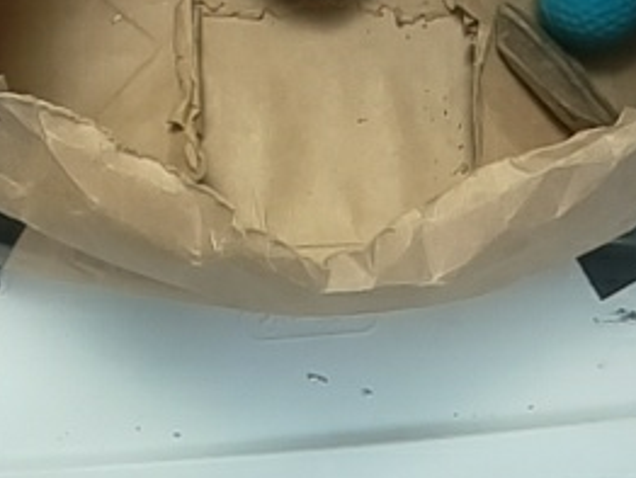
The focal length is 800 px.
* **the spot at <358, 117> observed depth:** 31.1 cm
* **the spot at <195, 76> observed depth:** 30.6 cm
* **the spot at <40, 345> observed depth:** 29.0 cm
